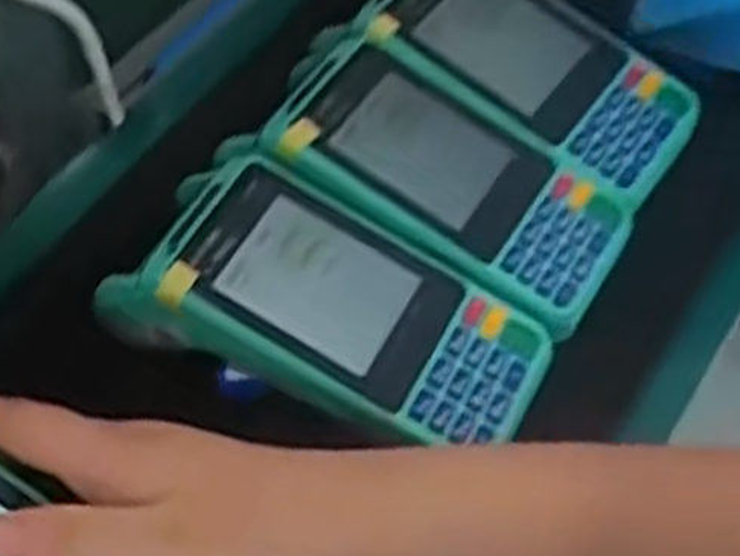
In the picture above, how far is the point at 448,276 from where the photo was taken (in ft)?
1.496

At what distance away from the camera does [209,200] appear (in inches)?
17.73

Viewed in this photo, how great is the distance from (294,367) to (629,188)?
0.182 meters

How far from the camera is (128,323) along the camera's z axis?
17.85 inches

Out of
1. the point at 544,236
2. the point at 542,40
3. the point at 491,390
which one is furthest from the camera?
the point at 542,40

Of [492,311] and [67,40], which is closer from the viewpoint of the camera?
[492,311]

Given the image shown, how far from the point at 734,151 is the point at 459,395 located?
0.222 metres

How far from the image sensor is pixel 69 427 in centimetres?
35.6

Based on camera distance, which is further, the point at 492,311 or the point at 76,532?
the point at 492,311

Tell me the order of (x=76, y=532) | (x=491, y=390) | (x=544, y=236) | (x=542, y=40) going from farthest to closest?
(x=542, y=40) → (x=544, y=236) → (x=491, y=390) → (x=76, y=532)

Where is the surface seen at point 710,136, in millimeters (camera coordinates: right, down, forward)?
(160, -67, 553)

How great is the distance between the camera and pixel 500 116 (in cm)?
51.6

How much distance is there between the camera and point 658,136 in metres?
0.516

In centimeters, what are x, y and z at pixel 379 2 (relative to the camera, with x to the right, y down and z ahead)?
(0.4, -12.6, 52.5)

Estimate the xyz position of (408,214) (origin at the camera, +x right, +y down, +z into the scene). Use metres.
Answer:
(0.016, -0.026, 0.469)

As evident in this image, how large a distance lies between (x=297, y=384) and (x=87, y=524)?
4.65 inches

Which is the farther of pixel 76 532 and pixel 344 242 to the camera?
pixel 344 242

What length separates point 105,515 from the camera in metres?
0.327

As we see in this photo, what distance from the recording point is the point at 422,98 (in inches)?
20.07

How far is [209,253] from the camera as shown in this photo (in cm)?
43.5

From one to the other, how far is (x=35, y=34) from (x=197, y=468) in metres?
0.249

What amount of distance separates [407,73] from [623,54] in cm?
10.7

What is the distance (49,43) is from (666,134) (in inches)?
11.00
